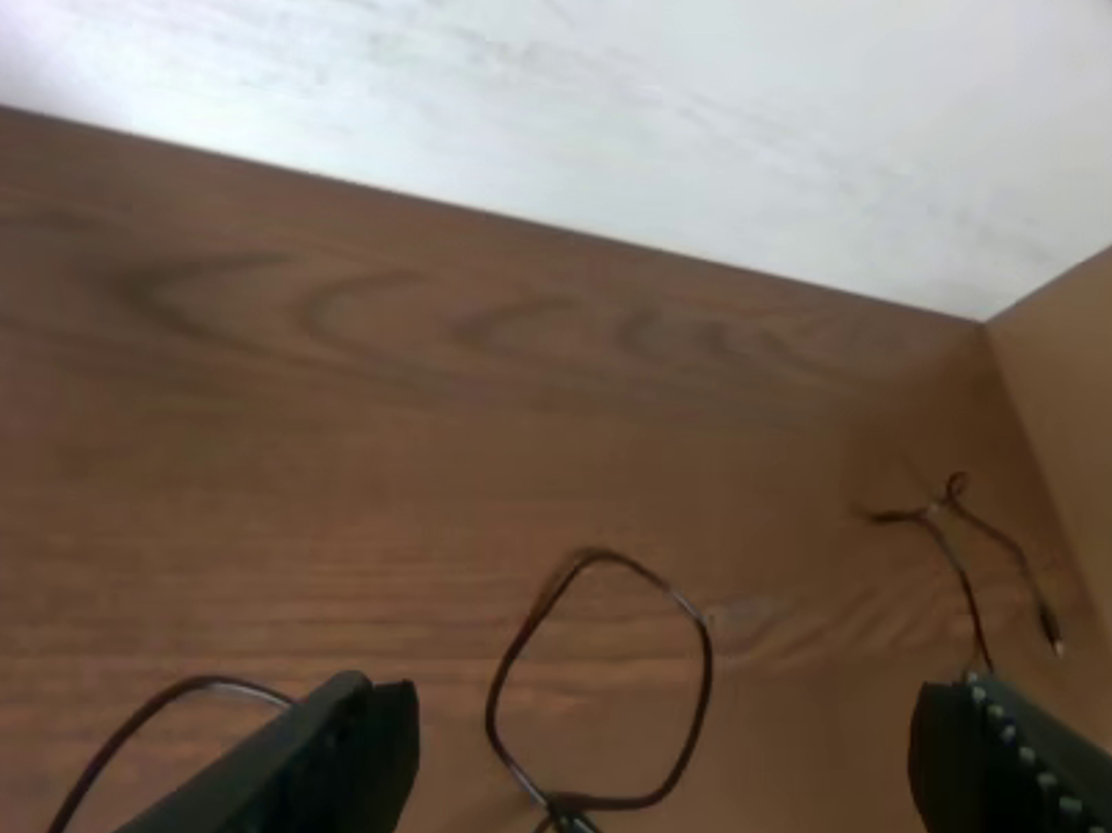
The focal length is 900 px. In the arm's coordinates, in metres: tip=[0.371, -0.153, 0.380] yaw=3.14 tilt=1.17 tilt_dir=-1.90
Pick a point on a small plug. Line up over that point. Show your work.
Small plug: pixel (580, 831)
Going straight down, the gripper lands: below the picture
Gap right in the picture ≈ 0.229 m
Gap up in the picture ≈ 0.060 m
Picture right, in the arm's axes = (cos(yaw), sin(yaw)) = (cos(3.14), sin(3.14)) = (-1.000, 0.002)
Picture up, in the arm's axes = (-sin(yaw), cos(yaw)) = (-0.002, -1.000)
Move = gap right × picture right + gap up × picture up = 0.229 × (-1.000, 0.002) + 0.060 × (-0.002, -1.000) = (-0.229, -0.060) m
New position = tip + move = (0.371, -0.153) + (-0.229, -0.060) = (0.142, -0.213) m
Length of the move = √((-0.229)² + (-0.060)²) = 0.237 m
Lined up to begin with (within 0.02 m)? 0.237 ≥ 0.02, so no
